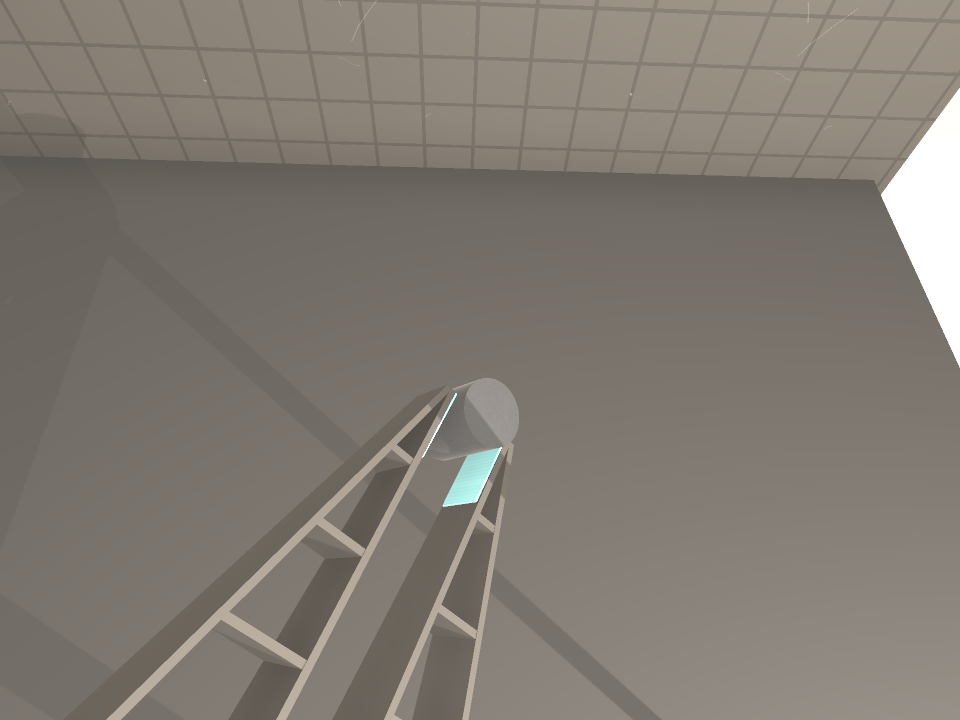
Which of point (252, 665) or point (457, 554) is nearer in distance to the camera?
point (457, 554)

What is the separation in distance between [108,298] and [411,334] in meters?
0.167

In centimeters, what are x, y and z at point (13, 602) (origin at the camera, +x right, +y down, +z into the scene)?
(-19.5, 10.1, 27.7)

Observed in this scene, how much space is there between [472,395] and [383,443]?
30 millimetres

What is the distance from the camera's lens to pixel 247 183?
0.413 meters

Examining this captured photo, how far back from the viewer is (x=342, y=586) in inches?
6.22

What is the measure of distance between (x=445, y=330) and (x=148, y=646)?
0.235 metres

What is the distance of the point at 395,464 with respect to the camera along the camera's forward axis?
0.182 metres

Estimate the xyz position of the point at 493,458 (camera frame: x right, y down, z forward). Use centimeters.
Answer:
(0.4, 2.9, 19.8)

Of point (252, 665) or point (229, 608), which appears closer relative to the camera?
point (229, 608)

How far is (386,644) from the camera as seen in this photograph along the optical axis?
0.174 metres

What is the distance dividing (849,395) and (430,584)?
10.66 inches

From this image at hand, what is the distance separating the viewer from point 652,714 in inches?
10.42

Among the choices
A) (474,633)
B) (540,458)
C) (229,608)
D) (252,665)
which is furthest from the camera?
(540,458)

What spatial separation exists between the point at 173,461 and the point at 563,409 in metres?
0.190

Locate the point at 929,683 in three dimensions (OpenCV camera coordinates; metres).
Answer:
(0.186, 0.134, 0.275)

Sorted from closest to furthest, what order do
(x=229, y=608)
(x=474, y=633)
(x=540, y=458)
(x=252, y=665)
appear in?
(x=229, y=608) → (x=474, y=633) → (x=252, y=665) → (x=540, y=458)

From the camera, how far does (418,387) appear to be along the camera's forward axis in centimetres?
34.0

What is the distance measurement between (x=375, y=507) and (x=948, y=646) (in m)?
0.264

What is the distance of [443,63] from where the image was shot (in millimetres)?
365

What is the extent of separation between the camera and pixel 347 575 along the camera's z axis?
0.525 feet

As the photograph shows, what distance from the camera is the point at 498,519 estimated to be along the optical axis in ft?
0.630
